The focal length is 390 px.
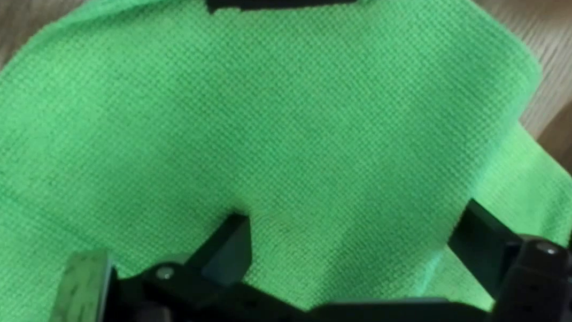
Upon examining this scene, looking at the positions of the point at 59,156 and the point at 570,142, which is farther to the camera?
the point at 570,142

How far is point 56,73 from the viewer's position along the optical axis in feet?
0.407

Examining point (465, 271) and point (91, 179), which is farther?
point (465, 271)

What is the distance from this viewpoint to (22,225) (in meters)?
0.133

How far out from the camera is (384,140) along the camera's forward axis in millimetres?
144

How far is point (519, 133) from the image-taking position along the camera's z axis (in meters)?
0.165

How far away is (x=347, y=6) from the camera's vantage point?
13.2cm

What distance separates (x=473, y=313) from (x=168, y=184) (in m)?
0.101

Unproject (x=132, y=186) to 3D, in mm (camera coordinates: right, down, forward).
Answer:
(-54, 9, 137)

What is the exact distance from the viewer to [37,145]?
12.8 cm

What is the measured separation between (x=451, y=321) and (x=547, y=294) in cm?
2.2

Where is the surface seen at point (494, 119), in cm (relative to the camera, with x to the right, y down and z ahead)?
(7.4, -1.5, 14.2)

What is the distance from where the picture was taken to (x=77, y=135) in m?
0.129

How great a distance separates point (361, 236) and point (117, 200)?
91 mm

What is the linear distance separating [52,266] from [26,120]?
5.2cm

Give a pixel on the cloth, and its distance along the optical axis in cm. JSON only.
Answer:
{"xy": [283, 109], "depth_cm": 13.6}

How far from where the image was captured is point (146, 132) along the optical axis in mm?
132
